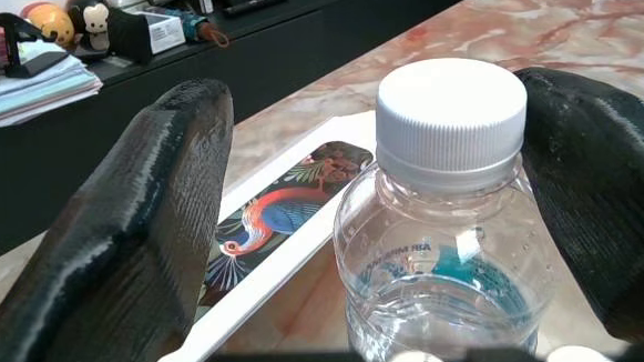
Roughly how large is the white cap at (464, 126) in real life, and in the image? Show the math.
Physical size ≈ 2.5 cm
Edge pixels: (377, 126), (523, 126)
Size in the image = 523 - 377 = 146 px
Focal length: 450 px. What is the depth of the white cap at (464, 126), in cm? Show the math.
Depth = focal length · physical size / size in the image = 450 · 2.5 / 146 = 7.7 cm
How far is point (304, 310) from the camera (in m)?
0.21
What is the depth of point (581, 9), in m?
0.51
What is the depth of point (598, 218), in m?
0.07
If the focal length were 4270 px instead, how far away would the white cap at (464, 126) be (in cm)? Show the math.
Depth = focal length · physical size / size in the image = 4270 · 2.5 / 146 = 73.1 cm
